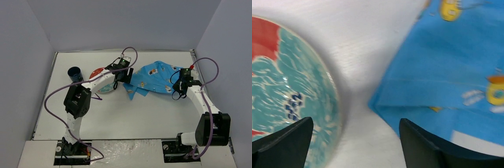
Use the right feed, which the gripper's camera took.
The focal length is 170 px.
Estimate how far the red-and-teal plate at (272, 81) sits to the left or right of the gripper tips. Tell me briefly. 10 centimeters left.
